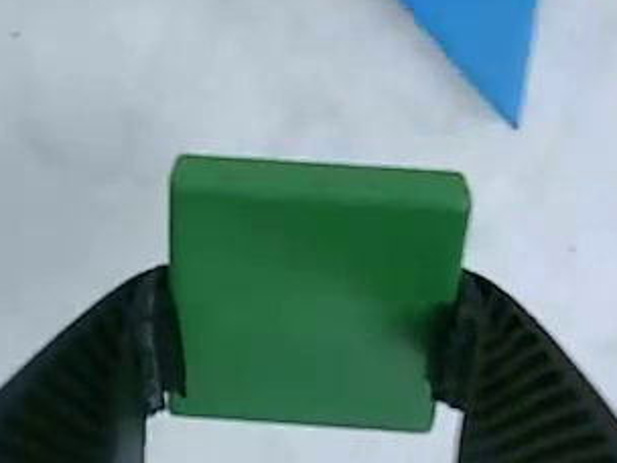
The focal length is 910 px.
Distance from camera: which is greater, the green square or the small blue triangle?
small blue triangle
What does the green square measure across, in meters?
0.039
